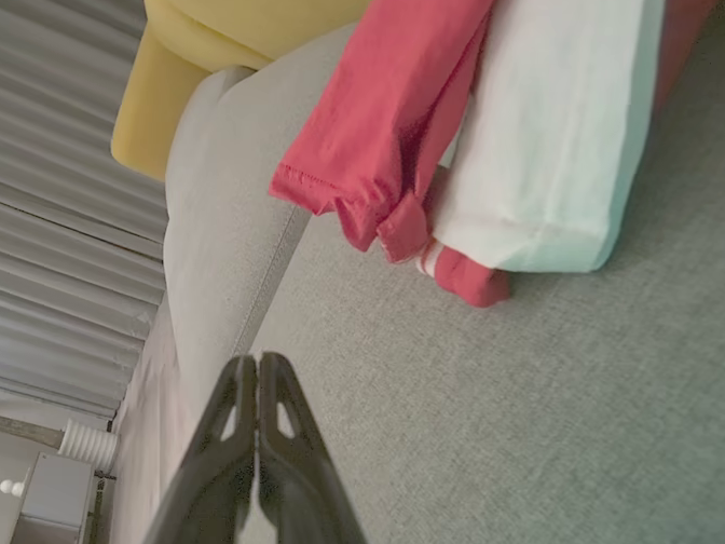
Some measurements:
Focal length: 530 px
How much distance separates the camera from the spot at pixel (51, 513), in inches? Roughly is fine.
93 in

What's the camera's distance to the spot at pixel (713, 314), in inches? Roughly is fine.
6 in

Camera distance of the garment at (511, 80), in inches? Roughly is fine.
7 in

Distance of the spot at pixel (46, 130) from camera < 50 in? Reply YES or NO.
NO

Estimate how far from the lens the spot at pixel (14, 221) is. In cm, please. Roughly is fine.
323 cm

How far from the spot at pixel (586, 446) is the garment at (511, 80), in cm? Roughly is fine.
11 cm

